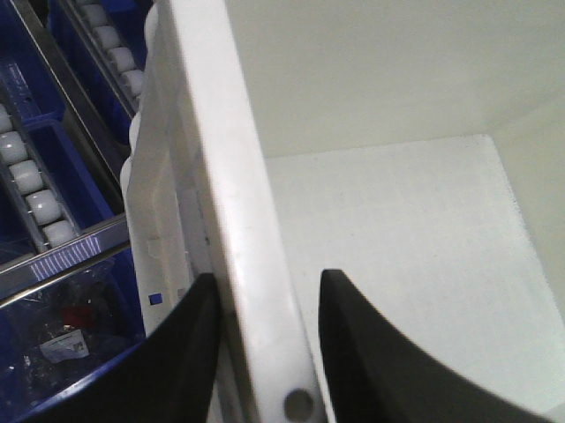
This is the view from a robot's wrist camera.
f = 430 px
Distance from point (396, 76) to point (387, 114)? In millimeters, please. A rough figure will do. 55mm
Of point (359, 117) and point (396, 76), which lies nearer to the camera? Point (396, 76)
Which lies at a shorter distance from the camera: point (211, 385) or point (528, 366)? Point (211, 385)
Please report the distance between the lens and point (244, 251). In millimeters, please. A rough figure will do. 93mm
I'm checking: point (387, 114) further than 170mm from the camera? Yes
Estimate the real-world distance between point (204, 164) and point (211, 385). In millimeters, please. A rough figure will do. 49mm
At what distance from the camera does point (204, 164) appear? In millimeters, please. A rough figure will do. 100mm
